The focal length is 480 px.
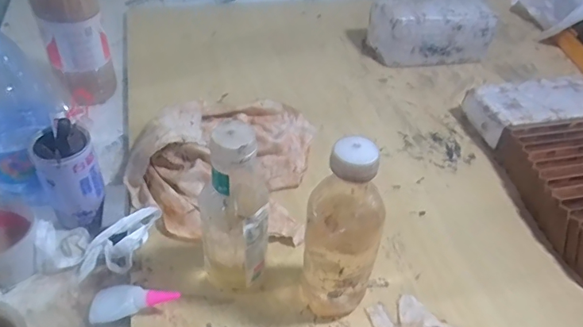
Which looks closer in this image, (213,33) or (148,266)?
(148,266)

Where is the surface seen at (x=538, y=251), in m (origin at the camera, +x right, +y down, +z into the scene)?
(0.311, 0.111, 0.599)

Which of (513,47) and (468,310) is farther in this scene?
(513,47)

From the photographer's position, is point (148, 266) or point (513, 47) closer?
point (148, 266)

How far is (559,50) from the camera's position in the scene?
100.4 centimetres

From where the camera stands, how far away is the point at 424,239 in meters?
0.60

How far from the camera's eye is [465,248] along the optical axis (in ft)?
1.95

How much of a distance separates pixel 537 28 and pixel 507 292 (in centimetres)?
79.5

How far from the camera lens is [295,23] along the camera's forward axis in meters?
1.00

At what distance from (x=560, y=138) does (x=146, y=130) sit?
57.9cm

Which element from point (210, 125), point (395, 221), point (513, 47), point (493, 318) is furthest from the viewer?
point (513, 47)

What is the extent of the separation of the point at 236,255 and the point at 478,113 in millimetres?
489

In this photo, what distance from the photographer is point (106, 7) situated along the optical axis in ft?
3.29

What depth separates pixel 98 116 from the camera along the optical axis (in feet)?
2.51

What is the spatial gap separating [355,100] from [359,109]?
1.25 inches

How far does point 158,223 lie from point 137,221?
32 millimetres

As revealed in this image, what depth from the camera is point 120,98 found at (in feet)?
2.60

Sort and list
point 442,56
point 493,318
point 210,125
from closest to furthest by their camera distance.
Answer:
point 493,318, point 210,125, point 442,56

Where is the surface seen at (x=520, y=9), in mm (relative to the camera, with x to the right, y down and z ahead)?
(541, -363, 1125)

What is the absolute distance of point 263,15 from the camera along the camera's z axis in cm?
102.4

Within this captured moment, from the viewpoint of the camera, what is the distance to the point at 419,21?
0.85 meters

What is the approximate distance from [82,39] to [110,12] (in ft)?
1.07

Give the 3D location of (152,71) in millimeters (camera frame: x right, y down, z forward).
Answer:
(-249, -166, 853)
